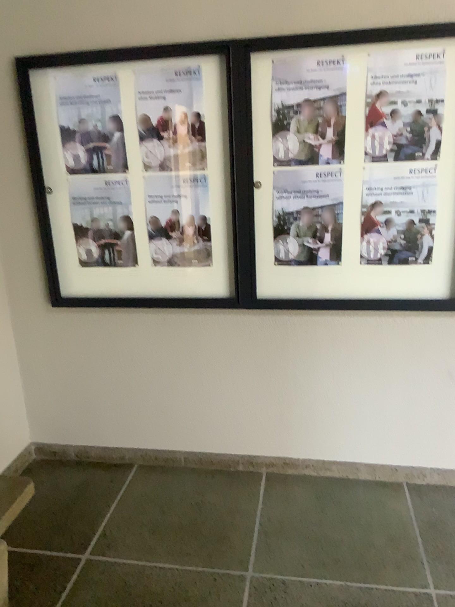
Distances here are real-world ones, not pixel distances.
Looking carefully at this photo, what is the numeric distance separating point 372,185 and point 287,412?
45.4 inches

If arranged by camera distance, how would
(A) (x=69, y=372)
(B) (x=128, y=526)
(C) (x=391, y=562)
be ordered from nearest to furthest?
(C) (x=391, y=562) → (B) (x=128, y=526) → (A) (x=69, y=372)

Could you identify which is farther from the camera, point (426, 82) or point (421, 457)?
point (421, 457)

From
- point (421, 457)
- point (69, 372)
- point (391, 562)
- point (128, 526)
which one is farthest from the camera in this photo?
point (69, 372)

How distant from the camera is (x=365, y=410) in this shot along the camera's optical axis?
2.43 m

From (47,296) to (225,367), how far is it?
0.96 metres

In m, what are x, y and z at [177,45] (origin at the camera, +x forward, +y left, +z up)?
(2.09, 0.20, 1.04)

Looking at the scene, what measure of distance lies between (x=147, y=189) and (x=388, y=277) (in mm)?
1154

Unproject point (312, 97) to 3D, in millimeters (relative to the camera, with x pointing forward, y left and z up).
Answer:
(2074, -355, 820)

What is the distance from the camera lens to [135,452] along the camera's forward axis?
2.69m

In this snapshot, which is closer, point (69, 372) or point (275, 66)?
point (275, 66)

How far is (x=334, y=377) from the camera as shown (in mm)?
2410

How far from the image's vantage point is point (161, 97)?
7.13ft

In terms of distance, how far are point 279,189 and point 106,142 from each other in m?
0.80

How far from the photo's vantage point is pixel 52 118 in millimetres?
2273

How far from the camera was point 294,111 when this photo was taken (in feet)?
6.86

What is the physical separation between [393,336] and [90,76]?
1776 mm

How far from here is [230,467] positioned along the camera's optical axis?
8.48 feet

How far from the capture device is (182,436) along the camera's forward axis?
8.67 feet

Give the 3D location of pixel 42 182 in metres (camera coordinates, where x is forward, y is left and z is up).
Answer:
(2.36, 0.86, 0.53)

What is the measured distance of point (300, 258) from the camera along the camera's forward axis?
89.4 inches

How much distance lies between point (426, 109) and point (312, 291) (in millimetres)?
880

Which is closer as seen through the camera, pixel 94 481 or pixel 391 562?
pixel 391 562
